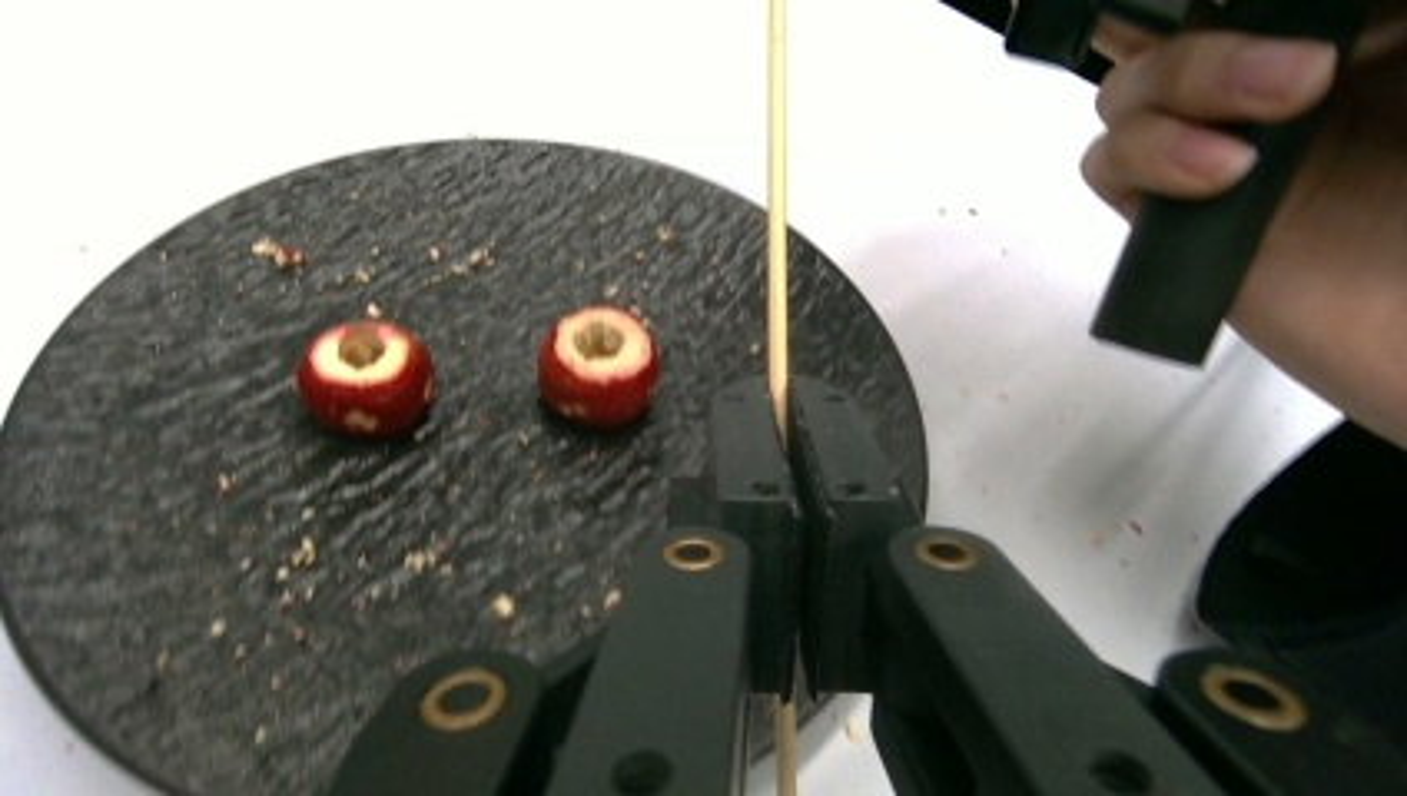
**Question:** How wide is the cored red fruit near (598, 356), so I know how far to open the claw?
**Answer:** Approx. 0.030 metres.

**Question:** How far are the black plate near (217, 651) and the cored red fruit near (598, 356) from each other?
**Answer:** Approx. 0.103 metres.

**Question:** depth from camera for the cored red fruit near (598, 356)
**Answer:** Approx. 0.189 metres.

